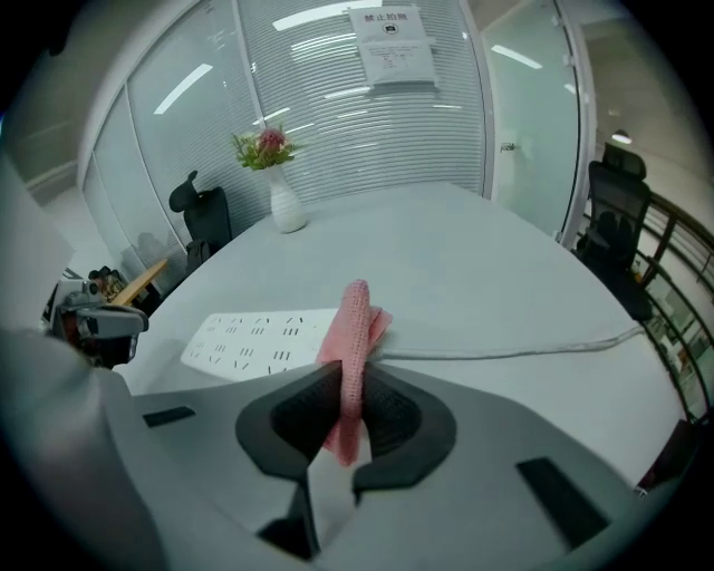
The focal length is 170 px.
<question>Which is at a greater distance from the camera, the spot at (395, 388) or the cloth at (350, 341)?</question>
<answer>The cloth at (350, 341).</answer>
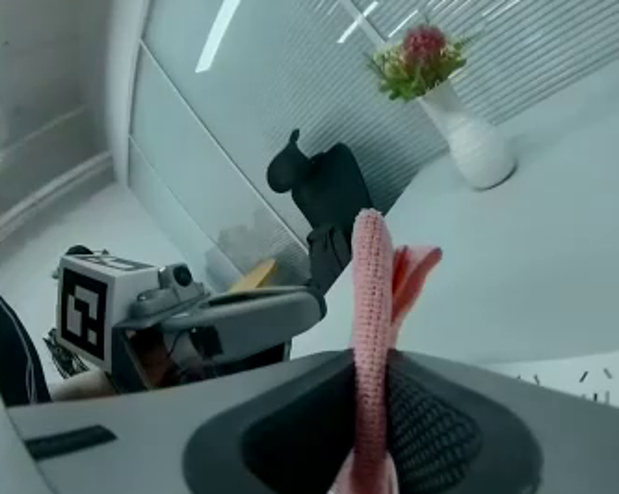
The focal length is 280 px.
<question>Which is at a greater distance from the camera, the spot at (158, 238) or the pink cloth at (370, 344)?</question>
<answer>The spot at (158, 238).</answer>
